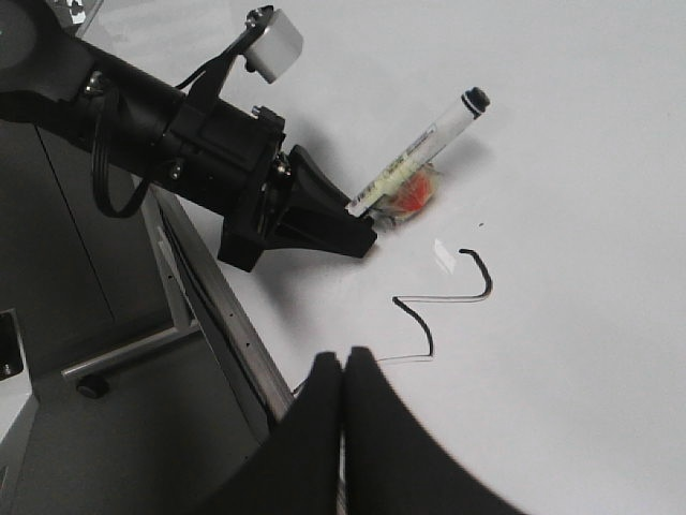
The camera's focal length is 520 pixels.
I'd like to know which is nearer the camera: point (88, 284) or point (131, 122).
Point (131, 122)
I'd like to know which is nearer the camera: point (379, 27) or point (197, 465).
Point (379, 27)
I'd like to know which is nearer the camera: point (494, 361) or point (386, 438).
Point (386, 438)
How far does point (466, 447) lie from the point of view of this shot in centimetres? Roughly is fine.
28 centimetres
